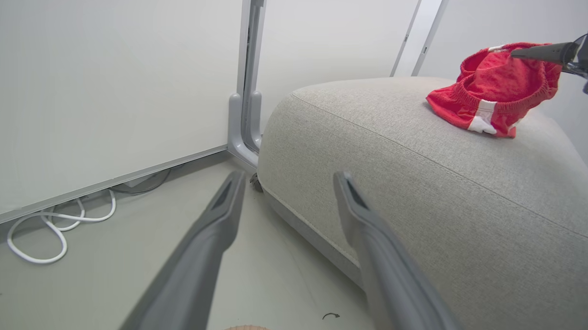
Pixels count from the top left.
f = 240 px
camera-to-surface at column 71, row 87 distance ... 40.1 centimeters.
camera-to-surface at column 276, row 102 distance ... 82.8 centimeters.
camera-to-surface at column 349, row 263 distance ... 41.9 centimeters.
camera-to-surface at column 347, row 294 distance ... 48.1 centimeters.
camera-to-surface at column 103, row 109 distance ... 45.6 centimeters.
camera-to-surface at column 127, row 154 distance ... 53.5 centimeters.
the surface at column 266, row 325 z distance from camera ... 41.3 centimeters.
